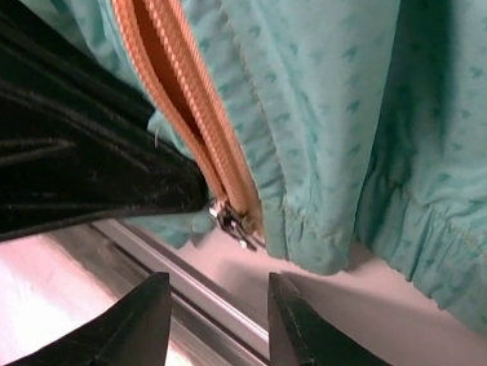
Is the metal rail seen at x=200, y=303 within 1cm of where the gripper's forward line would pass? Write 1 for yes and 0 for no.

0

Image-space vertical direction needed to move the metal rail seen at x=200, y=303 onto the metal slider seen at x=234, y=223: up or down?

Up

